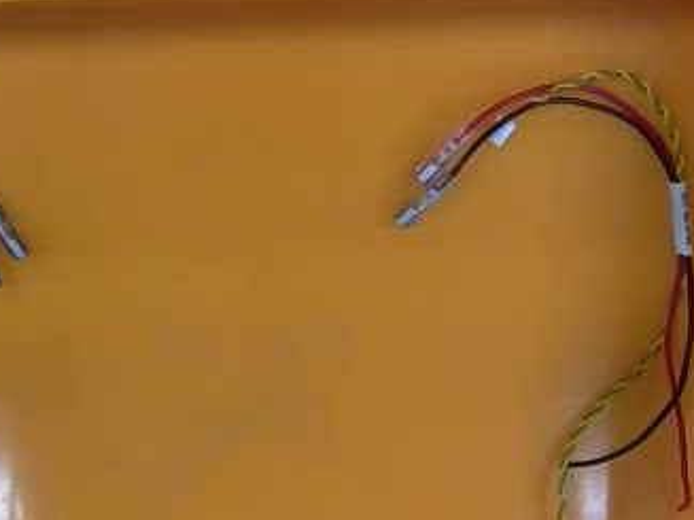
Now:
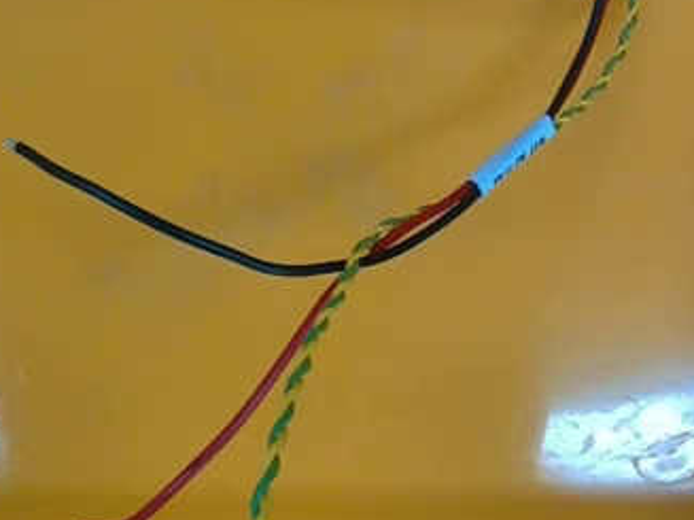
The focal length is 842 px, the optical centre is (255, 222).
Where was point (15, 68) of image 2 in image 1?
[59, 340]
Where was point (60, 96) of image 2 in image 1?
[89, 357]
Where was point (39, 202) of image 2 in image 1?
[75, 423]
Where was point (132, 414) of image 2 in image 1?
out of view
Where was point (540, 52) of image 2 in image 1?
[408, 322]
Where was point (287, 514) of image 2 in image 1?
out of view
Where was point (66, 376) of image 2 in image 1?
out of view
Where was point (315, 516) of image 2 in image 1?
out of view
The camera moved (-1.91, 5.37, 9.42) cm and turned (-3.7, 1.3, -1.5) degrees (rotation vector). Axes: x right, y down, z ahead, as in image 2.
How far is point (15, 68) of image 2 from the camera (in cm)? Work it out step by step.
Match in image 1: (59, 340)
Lens distortion: small
Without the rotation = (59, 340) rotated by (3.7, -1.3, 1.5) degrees = (38, 280)
Parallax in y = 280 - 68 = 212 px
Pixels from centre = 280 - 222 = 58 px
Depth = (focal length * move down - pixels from centre * move ahead) / parallax = (842 * 5.37 - 58 * 9.42) / 212 = (4521.54 - 546.36) / 212 = 3975.18 / 212 = 18.8 cm
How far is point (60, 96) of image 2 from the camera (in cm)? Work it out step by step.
Match in image 1: (89, 357)
Lens distortion: small
Without the rotation = (89, 357) rotated by (3.7, -1.3, 1.5) degrees = (68, 298)
Parallax in y = 298 - 96 = 202 px
Pixels from centre = 298 - 222 = 76 px
Depth = (focal length * move down - pixels from centre * move ahead) / parallax = (842 * 5.37 - 76 * 9.42) / 202 = (4521.54 - 715.92) / 202 = 3805.62 / 202 = 18.8 cm
